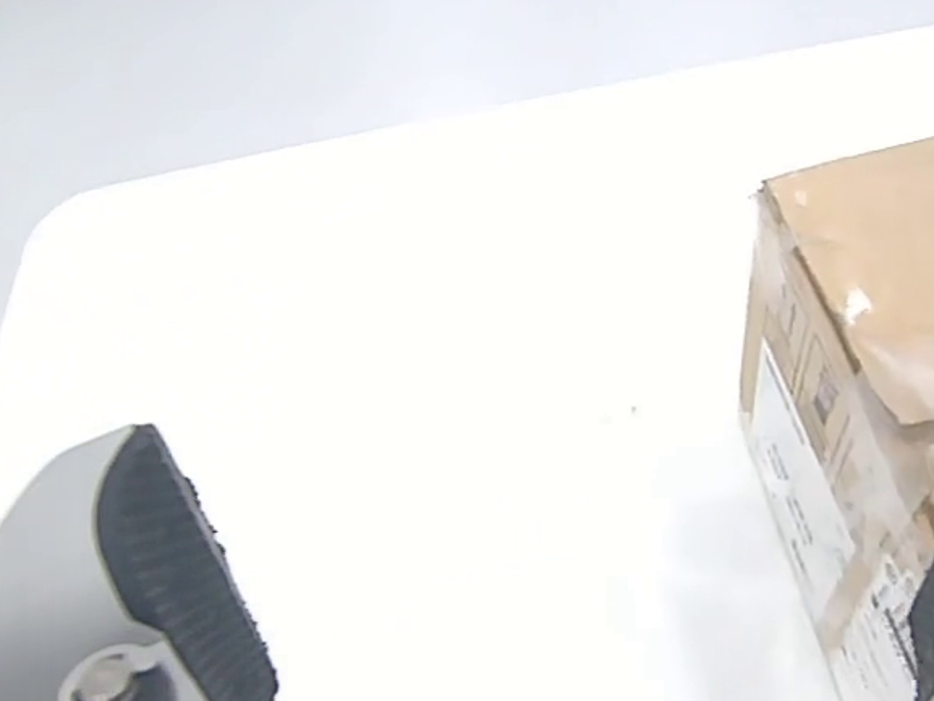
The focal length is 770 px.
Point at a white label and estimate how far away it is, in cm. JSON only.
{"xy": [826, 544], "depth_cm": 31.6}
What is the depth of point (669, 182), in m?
0.513
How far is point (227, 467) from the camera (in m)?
0.448
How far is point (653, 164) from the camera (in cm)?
52.3
